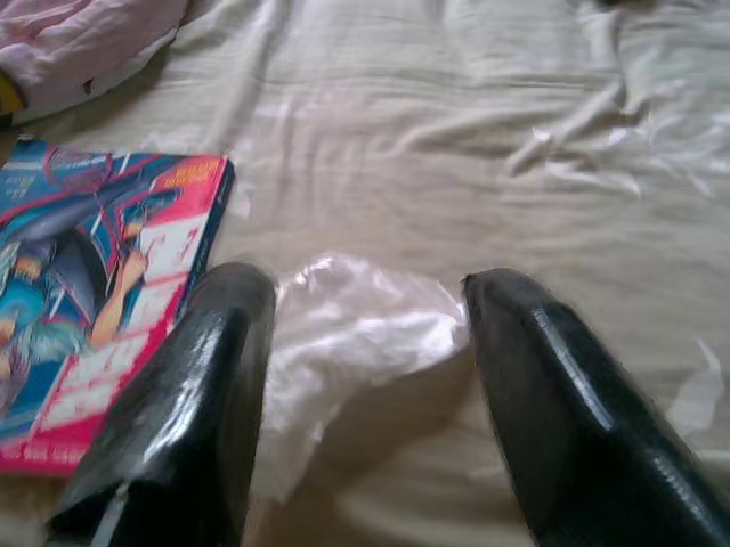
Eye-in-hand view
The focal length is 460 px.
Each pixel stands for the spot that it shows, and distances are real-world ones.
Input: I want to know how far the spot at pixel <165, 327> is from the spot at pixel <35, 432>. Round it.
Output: 8 cm
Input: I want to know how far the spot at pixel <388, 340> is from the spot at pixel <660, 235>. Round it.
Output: 22 cm
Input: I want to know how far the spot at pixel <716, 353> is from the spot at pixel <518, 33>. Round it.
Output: 34 cm
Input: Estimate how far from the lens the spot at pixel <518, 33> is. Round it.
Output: 44 cm
